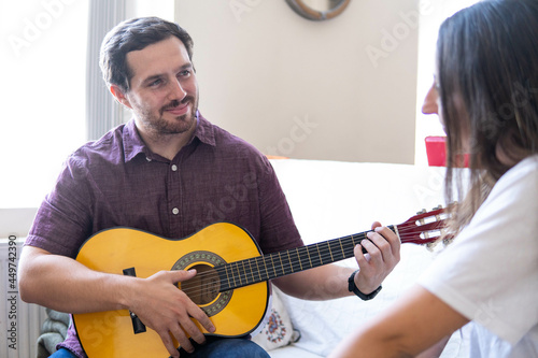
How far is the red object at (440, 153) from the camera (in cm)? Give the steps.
Endpoints: (426, 155), (469, 155)
True size ≈ 15.5 cm
Size in pixels = 469 − 426 = 43 px
Focal length ≈ 490 px
Depth = focal length × true size / size in pixels = 490 × 15.5 / 43 = 176.6 cm
